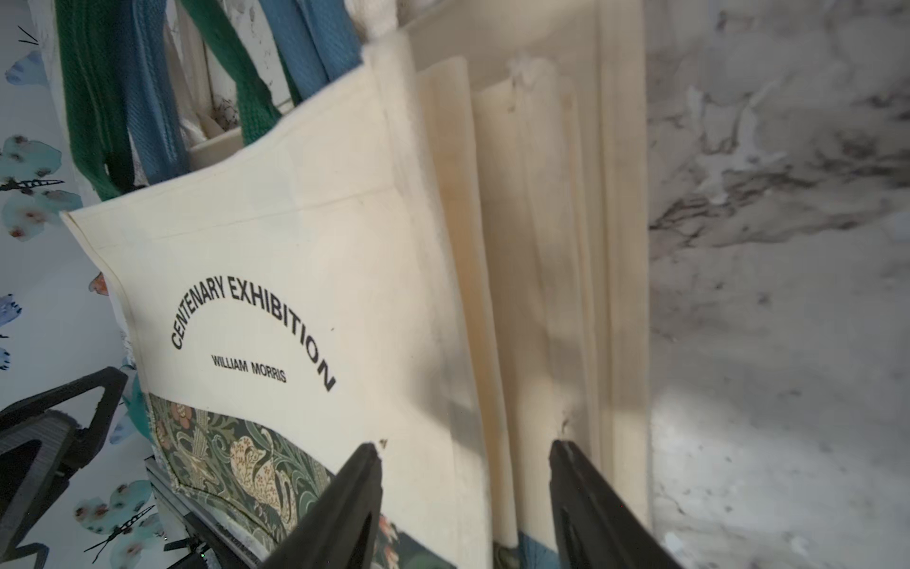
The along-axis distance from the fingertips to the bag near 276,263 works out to 2.4 in.
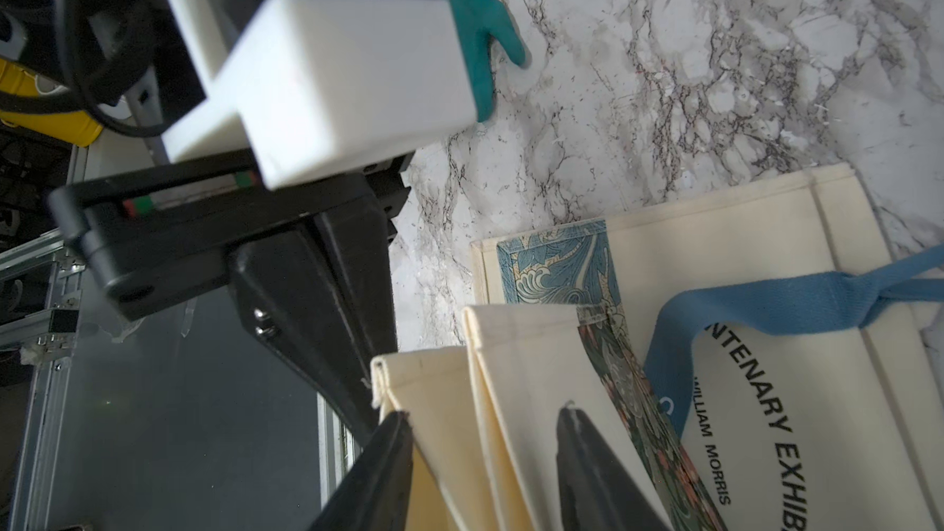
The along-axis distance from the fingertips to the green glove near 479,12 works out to 16.3 in.
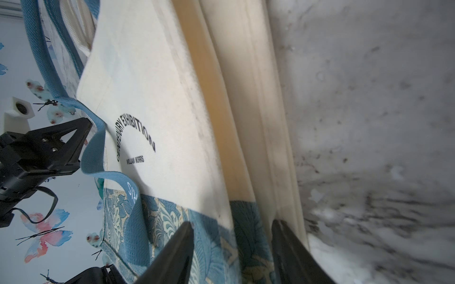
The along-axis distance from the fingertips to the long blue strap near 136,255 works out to 1.4 in.
